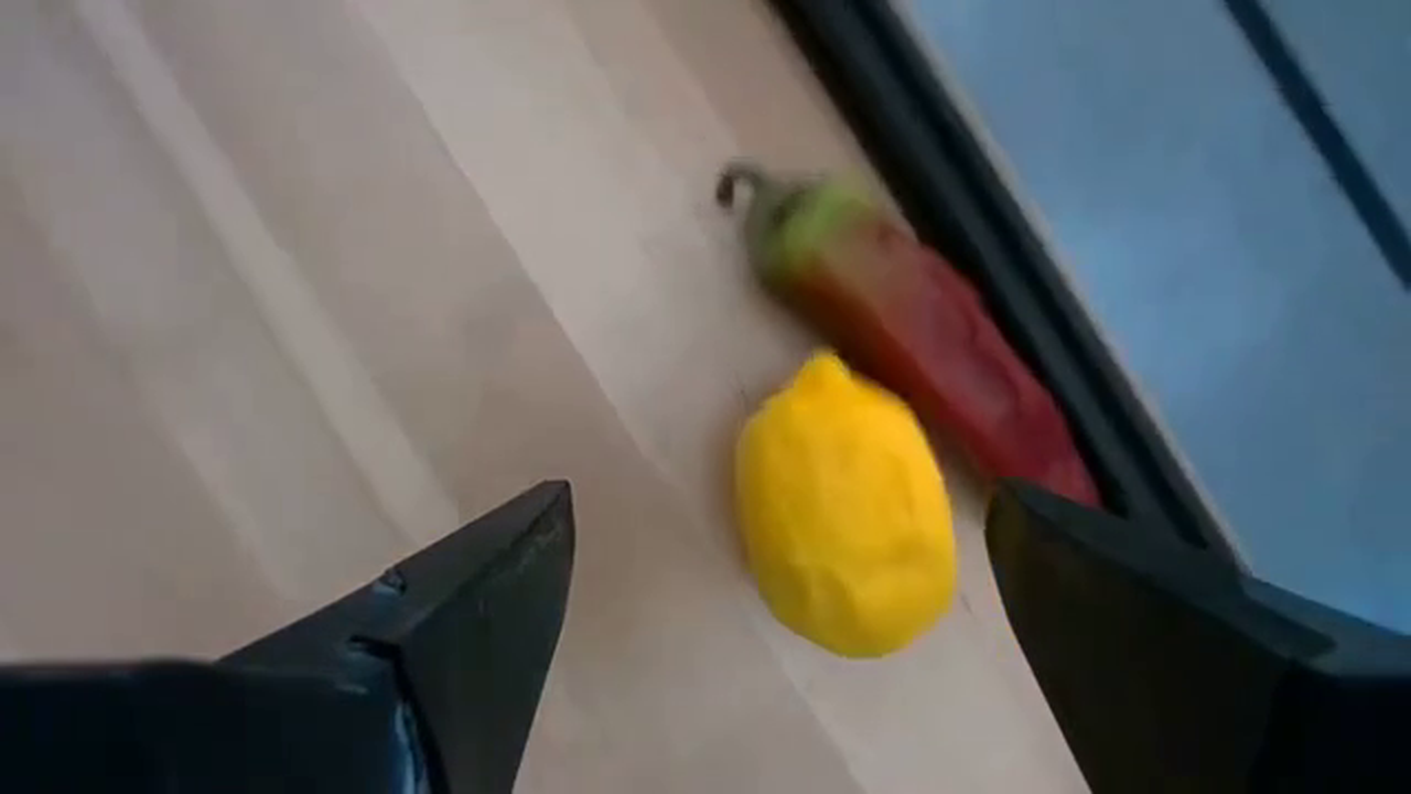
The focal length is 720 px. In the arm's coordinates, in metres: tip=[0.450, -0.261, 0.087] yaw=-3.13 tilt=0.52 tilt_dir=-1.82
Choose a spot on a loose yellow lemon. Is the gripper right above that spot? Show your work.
Loose yellow lemon: pixel (843, 512)
Going straight down, the gripper lands at: (701, 510)
Offset right in the picture ≈ 0.024 m
Offset up in the picture ≈ 0.000 m
Picture right, in the arm's axes = (cos(yaw), sin(yaw)) = (cos(-3.13), sin(-3.13)) = (-1.000, -0.012)
Picture up, in the arm's axes = (-sin(yaw), cos(yaw)) = (0.012, -1.000)
Move = offset right * picture right + offset up * picture up = 0.024 * (-1.000, -0.012) + 0.000 * (0.012, -1.000) = (-0.024, 0.000) m
Target = tip + move = (0.450, -0.261) + (-0.024, 0.000) = (0.426, -0.261) m
Length of the move = sqrt((-0.024)^2 + 0.000^2) = 0.024 m
Lined up (within 0.02 m)? 0.024 >= 0.02, so no
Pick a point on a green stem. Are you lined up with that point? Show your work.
Green stem: pixel (812, 223)
Going straight down, the gripper lands at: (701, 510)
Offset right in the picture ≈ 0.022 m
Offset up in the picture ≈ 0.067 m
Picture right, in the arm's axes = (cos(yaw), sin(yaw)) = (cos(-3.13), sin(-3.13)) = (-1.000, -0.012)
Picture up, in the arm's axes = (-sin(yaw), cos(yaw)) = (0.012, -1.000)
Move = offset right * picture right + offset up * picture up = 0.022 * (-1.000, -0.012) + 0.067 * (0.012, -1.000) = (-0.021, -0.067) m
Target = tip + move = (0.450, -0.261) + (-0.021, -0.067) = (0.429, -0.328) m
Length of the move = sqrt((-0.021)^2 + (-0.067)^2) = 0.070 m
Lined up (within 0.02 m)? 0.070 >= 0.02, so no
